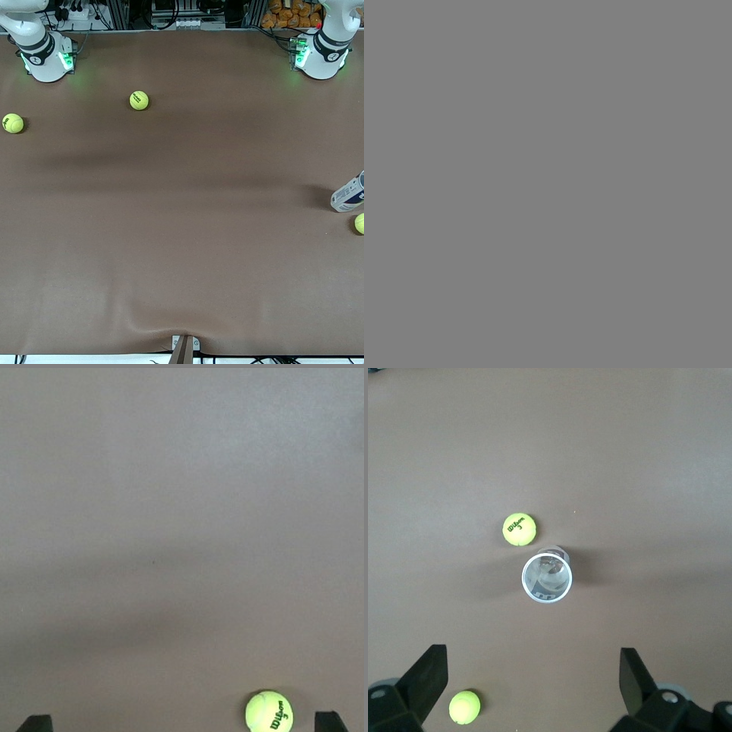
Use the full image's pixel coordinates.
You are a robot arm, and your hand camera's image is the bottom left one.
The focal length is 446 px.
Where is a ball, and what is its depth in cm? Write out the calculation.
Location: (269, 717)
Opposite edges: (244, 715), (293, 715)
Size in the image = 293 − 244 = 49 px
True size ≈ 6.8 cm
Distance = focal length × true size / size in the image = 446 × 6.8 / 49 = 61.9 cm
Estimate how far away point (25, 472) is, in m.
0.608
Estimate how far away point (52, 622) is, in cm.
64.7
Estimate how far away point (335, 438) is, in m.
0.606
